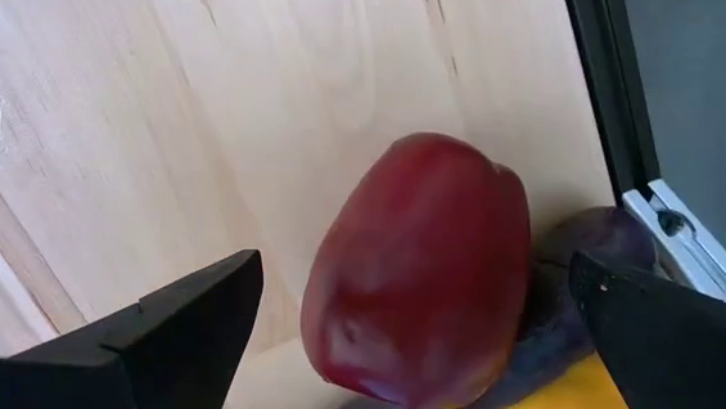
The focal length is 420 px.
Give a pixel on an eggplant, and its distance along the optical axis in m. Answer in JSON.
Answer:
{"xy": [607, 242], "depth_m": 0.147}

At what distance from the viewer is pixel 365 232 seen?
0.121 m

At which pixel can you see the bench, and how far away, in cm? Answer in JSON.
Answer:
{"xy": [162, 93], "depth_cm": 14.7}

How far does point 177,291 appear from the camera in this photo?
8.2cm

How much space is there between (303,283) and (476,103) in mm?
97

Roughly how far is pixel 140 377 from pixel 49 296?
0.128 m

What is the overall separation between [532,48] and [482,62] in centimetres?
2.0

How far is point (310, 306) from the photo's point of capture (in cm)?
12.7

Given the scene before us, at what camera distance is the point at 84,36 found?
5.57 inches

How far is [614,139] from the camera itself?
6.45 inches

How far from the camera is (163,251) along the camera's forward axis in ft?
0.526

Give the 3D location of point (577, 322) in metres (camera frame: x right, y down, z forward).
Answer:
(0.074, 0.041, 0.140)

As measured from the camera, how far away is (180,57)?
145mm

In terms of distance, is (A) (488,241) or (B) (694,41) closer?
(A) (488,241)

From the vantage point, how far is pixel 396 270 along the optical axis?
11.5cm

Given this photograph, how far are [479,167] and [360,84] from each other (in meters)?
0.055

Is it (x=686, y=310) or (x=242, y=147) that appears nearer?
(x=686, y=310)

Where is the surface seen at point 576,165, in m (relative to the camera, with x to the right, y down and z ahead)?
(0.087, -0.016, 0.165)
